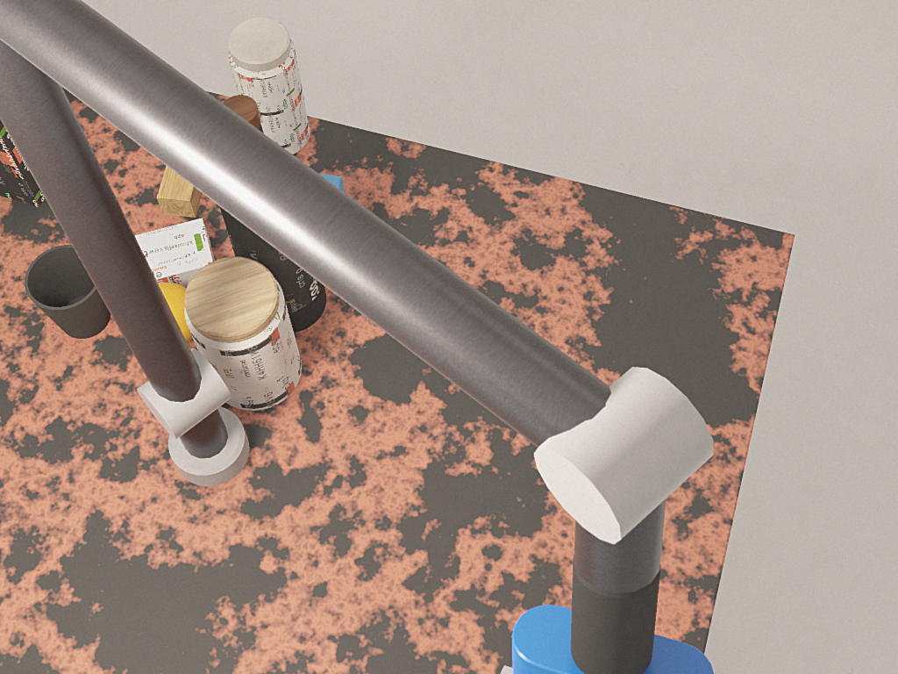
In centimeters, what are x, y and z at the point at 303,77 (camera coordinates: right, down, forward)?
(-28.3, -50.5, 236.4)

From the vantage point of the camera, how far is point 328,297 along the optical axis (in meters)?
1.233

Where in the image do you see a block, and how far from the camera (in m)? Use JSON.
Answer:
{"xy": [177, 196], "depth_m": 1.258}

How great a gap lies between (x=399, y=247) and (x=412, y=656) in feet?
1.936

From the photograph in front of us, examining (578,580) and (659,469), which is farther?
(578,580)

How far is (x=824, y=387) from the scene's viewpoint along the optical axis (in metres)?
2.023

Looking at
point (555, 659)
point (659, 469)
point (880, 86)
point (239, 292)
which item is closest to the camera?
point (659, 469)

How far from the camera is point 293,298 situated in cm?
115.9

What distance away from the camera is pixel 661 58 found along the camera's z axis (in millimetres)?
2371

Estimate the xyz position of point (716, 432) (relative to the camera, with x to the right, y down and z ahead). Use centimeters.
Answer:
(25.5, 9.0, 115.4)

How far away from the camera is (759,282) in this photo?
1233mm

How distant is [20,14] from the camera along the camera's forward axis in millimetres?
612

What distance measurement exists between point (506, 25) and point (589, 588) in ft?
6.518

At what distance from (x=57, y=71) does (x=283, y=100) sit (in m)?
0.635

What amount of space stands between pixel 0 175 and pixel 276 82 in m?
0.309

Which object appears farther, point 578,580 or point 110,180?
point 110,180

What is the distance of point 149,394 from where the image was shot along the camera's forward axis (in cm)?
101.1

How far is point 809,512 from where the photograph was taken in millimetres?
1918
